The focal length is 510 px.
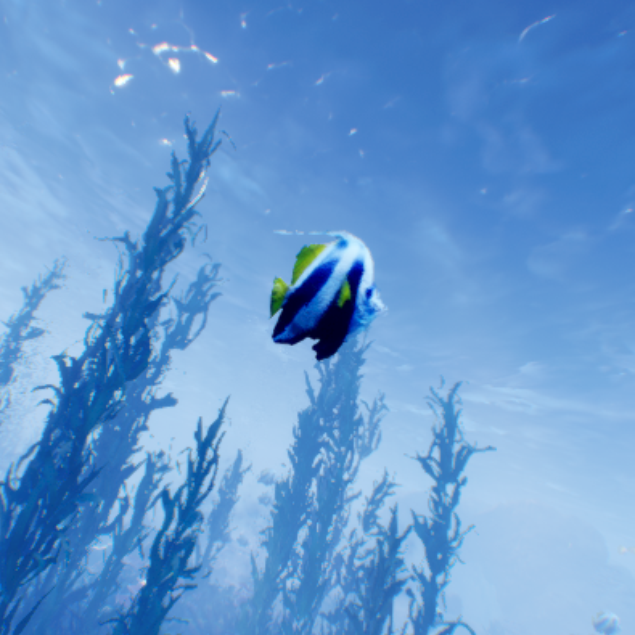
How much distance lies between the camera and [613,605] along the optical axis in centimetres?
2907

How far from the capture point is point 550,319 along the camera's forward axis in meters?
17.9

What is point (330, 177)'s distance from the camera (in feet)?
47.6

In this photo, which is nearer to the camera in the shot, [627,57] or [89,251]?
[627,57]

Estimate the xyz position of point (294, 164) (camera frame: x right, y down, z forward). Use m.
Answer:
(-0.66, -4.10, 14.43)

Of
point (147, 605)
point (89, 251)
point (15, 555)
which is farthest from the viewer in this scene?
point (89, 251)

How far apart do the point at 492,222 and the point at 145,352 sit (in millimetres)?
10649

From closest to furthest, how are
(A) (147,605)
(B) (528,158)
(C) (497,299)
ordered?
(A) (147,605), (B) (528,158), (C) (497,299)

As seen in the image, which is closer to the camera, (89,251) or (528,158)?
(528,158)

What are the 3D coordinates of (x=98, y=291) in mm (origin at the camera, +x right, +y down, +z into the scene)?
(-12892, -1396, 29854)

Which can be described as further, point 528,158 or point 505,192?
point 505,192

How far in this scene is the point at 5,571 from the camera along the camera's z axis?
17.8ft

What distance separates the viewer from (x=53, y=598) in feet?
25.9

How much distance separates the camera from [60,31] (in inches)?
492

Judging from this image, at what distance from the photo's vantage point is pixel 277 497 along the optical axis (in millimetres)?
10534

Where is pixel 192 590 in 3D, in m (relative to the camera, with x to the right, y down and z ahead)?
(-3.12, 6.79, 12.09)

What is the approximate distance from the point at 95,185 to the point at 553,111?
1494 cm

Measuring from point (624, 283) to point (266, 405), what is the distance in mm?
34957

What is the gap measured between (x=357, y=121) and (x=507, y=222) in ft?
16.0

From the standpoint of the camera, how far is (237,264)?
21.1 metres

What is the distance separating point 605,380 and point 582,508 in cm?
3147

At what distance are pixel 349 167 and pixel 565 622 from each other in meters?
28.7

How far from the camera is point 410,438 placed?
1597 inches
